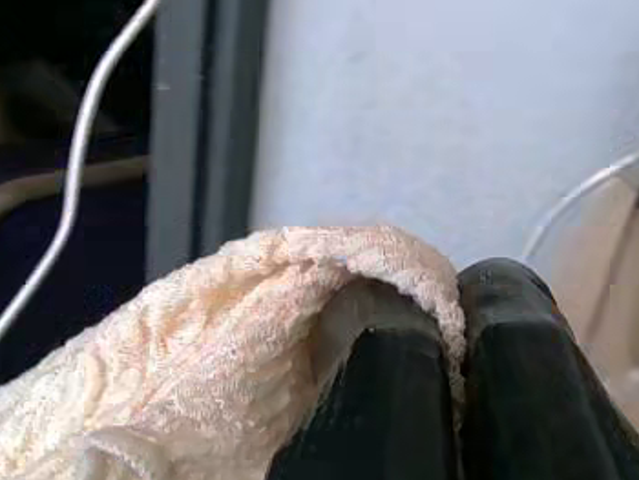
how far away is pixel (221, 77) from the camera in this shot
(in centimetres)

The distance between the lens and pixel (221, 77) is 72.2 cm.

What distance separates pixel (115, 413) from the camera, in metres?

The camera is separated from pixel (115, 413) by 0.107 m.

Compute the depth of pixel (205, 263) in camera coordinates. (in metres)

The range from the camera to pixel (205, 263) is 0.107 m.

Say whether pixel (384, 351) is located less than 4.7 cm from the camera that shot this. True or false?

false

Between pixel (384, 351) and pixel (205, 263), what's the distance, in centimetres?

The distance of pixel (384, 351) from pixel (205, 263) is about 4.3 cm.

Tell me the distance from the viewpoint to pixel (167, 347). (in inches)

The z-distance from the camera to pixel (167, 347) is 4.2 in.

